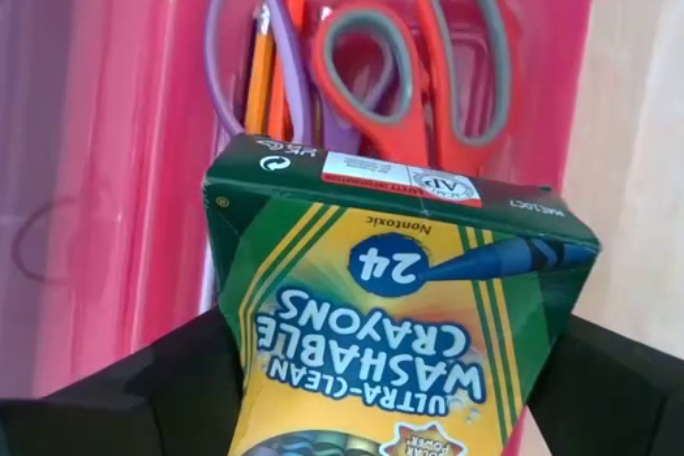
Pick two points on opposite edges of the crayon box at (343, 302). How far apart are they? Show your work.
Real size ~ 6.7 cm
Opposite edges: (219, 302), (573, 302)
Size in pixels = 573 - 219 = 354 px
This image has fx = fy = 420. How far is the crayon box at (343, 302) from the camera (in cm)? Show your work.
Depth = focal length * real size / size in pixels = 420 * 6.7 / 354 = 7.9 cm
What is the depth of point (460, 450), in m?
0.096
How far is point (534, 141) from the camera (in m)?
0.163
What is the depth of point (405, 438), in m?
0.095
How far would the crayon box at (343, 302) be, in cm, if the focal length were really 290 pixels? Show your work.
Depth = focal length * real size / size in pixels = 290 * 6.7 / 354 = 5.5 cm
